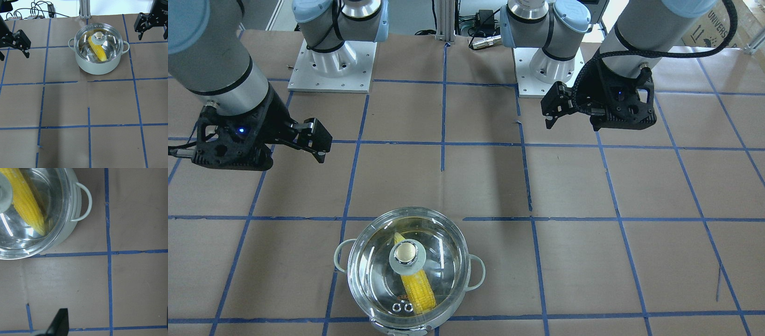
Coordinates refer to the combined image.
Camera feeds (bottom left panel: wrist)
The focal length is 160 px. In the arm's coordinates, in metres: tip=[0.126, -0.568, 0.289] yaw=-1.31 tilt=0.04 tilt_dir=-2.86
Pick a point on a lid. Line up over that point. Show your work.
Lid: pixel (13, 236)
Where the gripper would land: (109, 256)
Offset right in the picture ≈ -0.219 m
Offset up in the picture ≈ 0.066 m
Picture right, in the arm's axes = (cos(yaw), sin(yaw)) = (cos(-1.31), sin(-1.31)) = (0.258, -0.966)
Picture up, in the arm's axes = (-sin(yaw), cos(yaw)) = (0.966, 0.258)
Move = offset right × picture right + offset up × picture up = -0.219 × (0.258, -0.966) + 0.066 × (0.966, 0.258) = (0.007, 0.229) m
New position = tip + move = (0.126, -0.568) + (0.007, 0.229) = (0.133, -0.339) m
Distance to move = √(0.007² + 0.229²) = 0.229 m
Already lined up (within 0.02 m)? 0.229 ≥ 0.02, so no
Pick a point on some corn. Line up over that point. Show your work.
Corn: pixel (27, 199)
Where the gripper would land: (109, 256)
Offset right in the picture ≈ -0.163 m
Offset up in the picture ≈ 0.141 m
Picture right, in the arm's axes = (cos(yaw), sin(yaw)) = (cos(-1.31), sin(-1.31)) = (0.258, -0.966)
Picture up, in the arm's axes = (-sin(yaw), cos(yaw)) = (0.966, 0.258)
Move = offset right × picture right + offset up × picture up = -0.163 × (0.258, -0.966) + 0.141 × (0.966, 0.258) = (0.094, 0.194) m
New position = tip + move = (0.126, -0.568) + (0.094, 0.194) = (0.220, -0.374) m
Distance to move = √(0.094² + 0.194²) = 0.216 m
Already lined up (within 0.02 m)? 0.216 ≥ 0.02, so no
